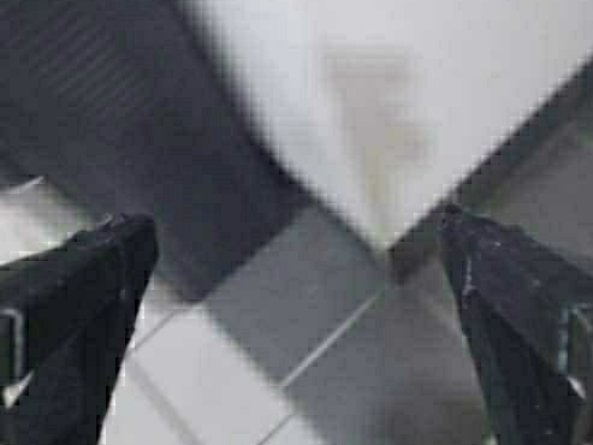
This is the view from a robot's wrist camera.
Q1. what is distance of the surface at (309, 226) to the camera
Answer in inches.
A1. ~53.2 inches

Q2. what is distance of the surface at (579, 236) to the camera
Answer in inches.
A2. ~48.9 inches

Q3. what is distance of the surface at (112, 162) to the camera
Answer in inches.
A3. ~38.8 inches

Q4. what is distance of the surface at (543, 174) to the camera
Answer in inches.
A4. ~51.1 inches

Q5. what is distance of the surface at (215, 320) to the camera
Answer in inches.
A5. ~52.6 inches

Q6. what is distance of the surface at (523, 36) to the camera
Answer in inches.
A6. ~40.1 inches

